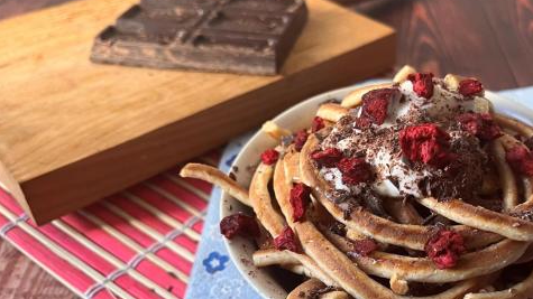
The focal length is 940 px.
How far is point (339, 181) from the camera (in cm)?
31.8
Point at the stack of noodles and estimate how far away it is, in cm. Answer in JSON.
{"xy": [414, 211], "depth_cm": 31.8}
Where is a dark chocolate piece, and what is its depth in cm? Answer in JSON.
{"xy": [203, 31], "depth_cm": 48.8}
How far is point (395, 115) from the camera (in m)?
0.331
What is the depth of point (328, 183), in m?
0.320
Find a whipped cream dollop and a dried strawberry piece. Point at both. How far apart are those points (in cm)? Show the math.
Whipped cream dollop: pixel (393, 155), depth ≈ 31.5 cm
Dried strawberry piece: pixel (425, 145), depth ≈ 30.8 cm
Offset across the image ≈ 1.1 cm
Depth offset = 31.5 − 30.8 = 0.7 cm
Total distance = √(offset across the image² + depth offset²) = √(1.1² + 0.7²) = 1.3 cm
